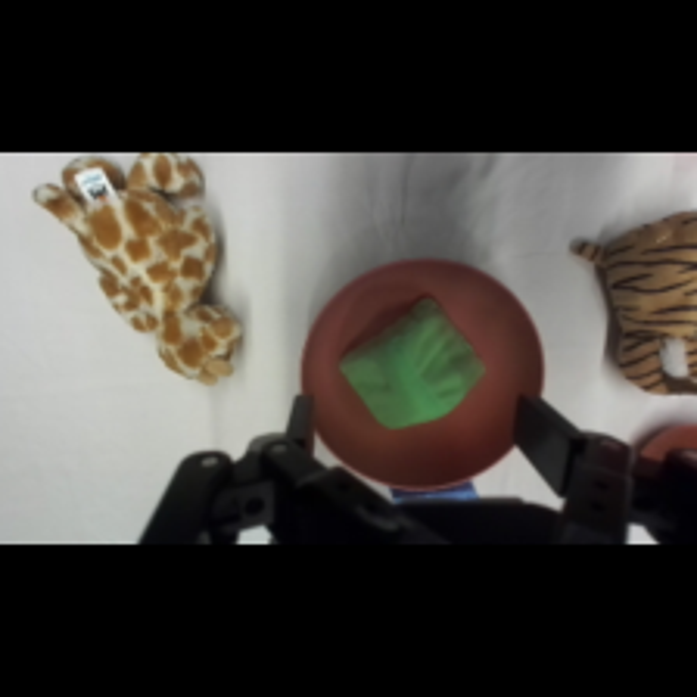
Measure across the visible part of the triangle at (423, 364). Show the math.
Physical span ≈ 8.7 cm
Opposite edges: (369, 405), (461, 336)
Span in pixels = √((461 − 369)² + (405 − 336)²) = 115 px
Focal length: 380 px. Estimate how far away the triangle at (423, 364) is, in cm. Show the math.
Depth = focal length × physical span ÷ span in pixels = 380 × 8.7 ÷ 115 = 28.7 cm
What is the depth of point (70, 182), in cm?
27.2
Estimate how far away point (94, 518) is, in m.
0.38
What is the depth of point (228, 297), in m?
0.32
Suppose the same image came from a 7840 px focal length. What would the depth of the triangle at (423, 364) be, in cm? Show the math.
Depth = focal length × physical span ÷ span in pixels = 7840 × 8.7 ÷ 115 = 593.1 cm
